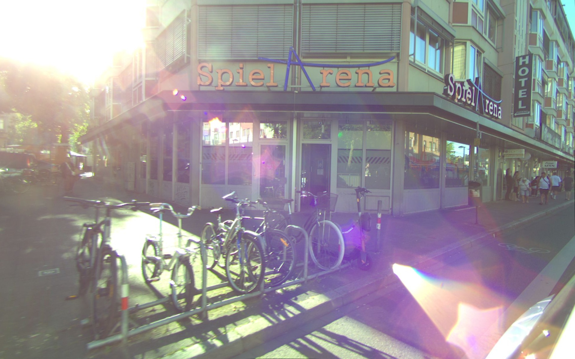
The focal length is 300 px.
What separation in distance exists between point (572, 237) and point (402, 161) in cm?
442

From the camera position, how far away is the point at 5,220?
6.99m

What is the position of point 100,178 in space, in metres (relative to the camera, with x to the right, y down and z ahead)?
(-13.98, 0.18, 22.68)

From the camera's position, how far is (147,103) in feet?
32.5

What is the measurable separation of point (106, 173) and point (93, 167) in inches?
214

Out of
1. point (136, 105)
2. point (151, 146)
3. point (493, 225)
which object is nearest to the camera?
point (493, 225)

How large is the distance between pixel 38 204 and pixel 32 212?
1.64 meters

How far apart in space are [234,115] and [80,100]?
31506 millimetres

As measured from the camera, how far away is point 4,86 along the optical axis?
1969 centimetres

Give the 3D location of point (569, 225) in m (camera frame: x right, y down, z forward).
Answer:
(8.93, 1.50, 9.29)

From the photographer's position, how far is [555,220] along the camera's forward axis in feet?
34.6

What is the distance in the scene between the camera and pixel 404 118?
940 centimetres

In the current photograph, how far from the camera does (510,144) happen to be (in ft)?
56.2

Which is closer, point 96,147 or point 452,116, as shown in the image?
point 452,116

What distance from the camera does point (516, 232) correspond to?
313 inches

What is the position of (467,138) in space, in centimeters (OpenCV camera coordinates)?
(857, -168, 1386)

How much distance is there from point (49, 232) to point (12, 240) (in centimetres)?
75

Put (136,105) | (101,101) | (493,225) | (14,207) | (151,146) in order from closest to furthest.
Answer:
(493,225) < (14,207) < (136,105) < (151,146) < (101,101)

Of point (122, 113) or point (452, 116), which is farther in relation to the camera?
point (122, 113)

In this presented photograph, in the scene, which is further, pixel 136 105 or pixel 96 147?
pixel 96 147

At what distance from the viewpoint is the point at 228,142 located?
985cm

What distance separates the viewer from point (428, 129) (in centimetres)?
1150

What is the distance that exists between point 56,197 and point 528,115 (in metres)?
24.3
